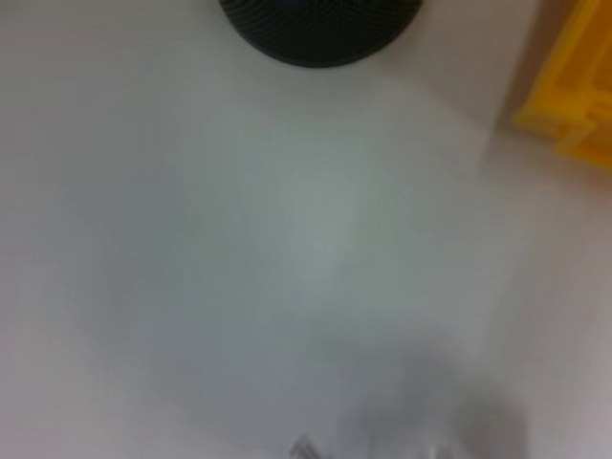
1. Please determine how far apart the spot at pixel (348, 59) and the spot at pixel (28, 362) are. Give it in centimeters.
15.7 centimeters
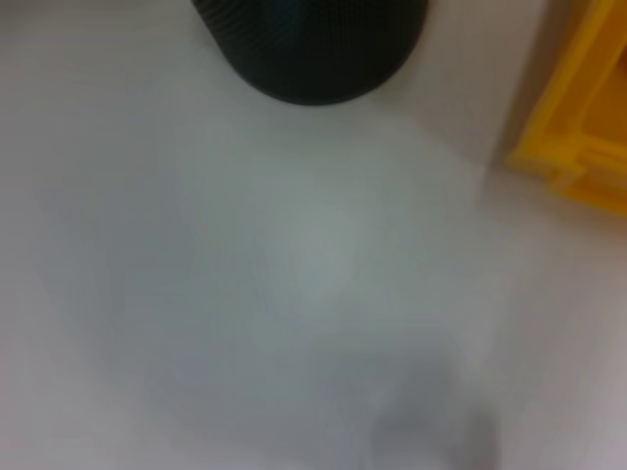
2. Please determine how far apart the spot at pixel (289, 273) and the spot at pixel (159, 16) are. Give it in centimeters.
10.6 centimeters
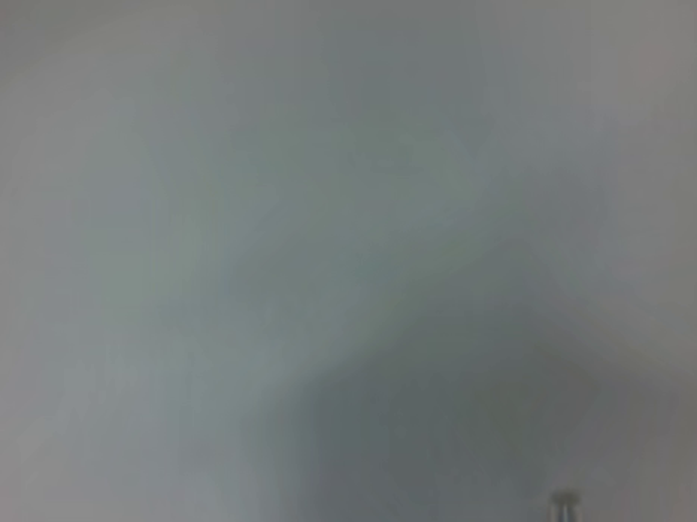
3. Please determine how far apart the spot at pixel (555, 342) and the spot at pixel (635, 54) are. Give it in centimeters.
6.3 centimeters
